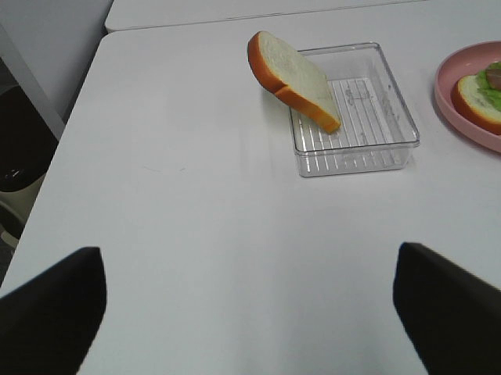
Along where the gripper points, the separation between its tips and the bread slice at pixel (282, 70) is 0.352 m.
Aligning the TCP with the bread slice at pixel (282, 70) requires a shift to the right.
